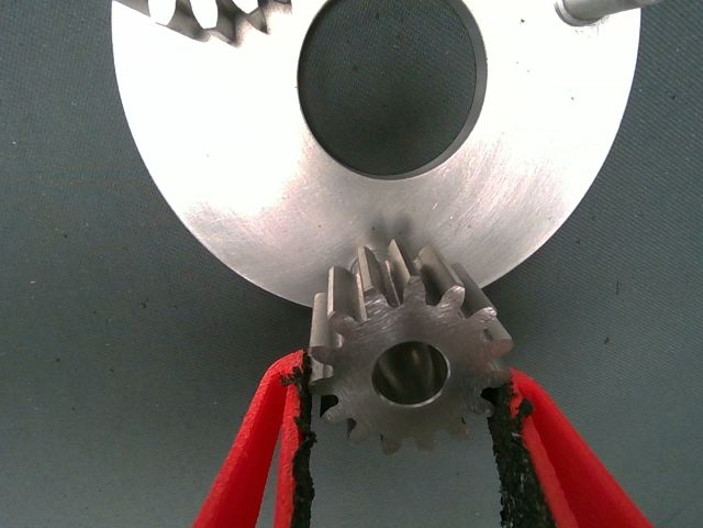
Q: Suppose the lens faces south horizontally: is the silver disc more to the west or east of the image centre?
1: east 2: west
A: 1
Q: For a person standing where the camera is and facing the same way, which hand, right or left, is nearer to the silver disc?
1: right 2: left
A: 2
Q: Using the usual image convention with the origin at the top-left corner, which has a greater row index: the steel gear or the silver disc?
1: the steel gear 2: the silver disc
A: 1
